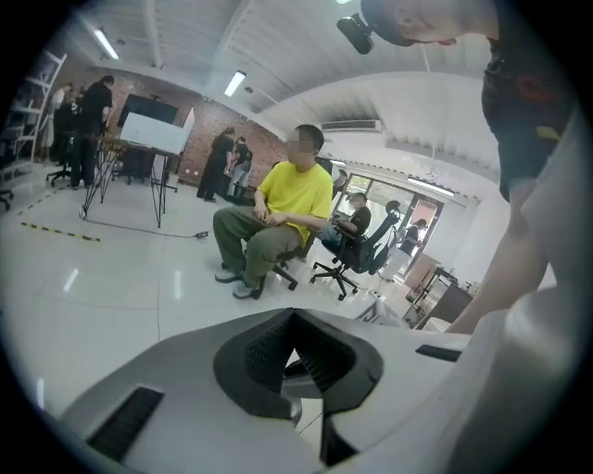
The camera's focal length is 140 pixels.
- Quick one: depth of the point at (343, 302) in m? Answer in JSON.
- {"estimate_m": 1.35}
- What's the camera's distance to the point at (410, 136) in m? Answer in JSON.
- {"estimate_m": 1.94}
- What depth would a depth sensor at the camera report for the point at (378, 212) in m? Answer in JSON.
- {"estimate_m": 4.41}
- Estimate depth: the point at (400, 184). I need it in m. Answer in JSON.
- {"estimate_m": 3.84}
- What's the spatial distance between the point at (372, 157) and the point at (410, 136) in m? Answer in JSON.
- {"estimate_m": 1.81}
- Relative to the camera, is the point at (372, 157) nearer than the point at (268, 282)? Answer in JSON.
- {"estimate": false}
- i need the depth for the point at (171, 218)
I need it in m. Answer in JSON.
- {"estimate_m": 1.38}
